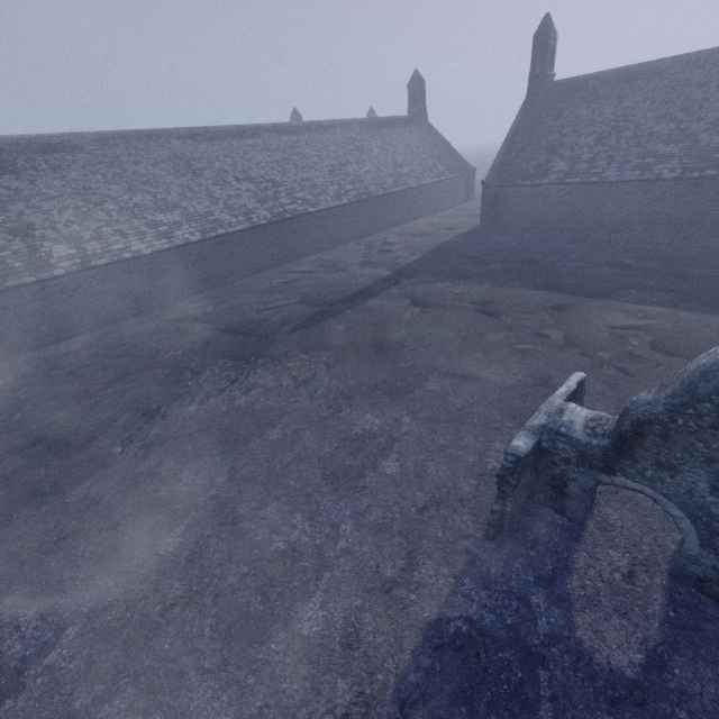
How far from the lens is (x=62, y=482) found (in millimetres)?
8906

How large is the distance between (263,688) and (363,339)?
34.1ft

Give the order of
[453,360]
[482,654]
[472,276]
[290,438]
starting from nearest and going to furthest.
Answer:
[482,654], [290,438], [453,360], [472,276]

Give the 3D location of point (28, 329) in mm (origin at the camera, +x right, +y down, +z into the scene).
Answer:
(-15516, -1396, 16859)

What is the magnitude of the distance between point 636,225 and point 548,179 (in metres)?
6.30

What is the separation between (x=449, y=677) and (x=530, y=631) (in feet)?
4.37

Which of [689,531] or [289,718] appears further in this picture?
[689,531]

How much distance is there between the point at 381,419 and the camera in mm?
9555

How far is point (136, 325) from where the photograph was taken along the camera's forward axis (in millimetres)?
18156

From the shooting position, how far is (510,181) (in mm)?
26469

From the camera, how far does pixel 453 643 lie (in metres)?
5.12

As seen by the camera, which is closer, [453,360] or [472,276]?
[453,360]

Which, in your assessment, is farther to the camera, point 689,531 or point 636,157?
point 636,157

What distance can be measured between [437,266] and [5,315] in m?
21.2

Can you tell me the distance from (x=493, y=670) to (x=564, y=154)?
29719 mm

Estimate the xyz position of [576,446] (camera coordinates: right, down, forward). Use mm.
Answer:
(3465, 1388, 5730)

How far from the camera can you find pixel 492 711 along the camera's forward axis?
446 centimetres

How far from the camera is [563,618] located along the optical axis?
522 cm

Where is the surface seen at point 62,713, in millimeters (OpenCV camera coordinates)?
(-4088, 4876, 4945)

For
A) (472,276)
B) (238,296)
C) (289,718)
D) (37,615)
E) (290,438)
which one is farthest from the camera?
(238,296)

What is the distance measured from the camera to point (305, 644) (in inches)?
209

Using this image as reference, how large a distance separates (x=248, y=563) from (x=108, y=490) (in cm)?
444

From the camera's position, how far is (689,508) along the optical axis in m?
4.93
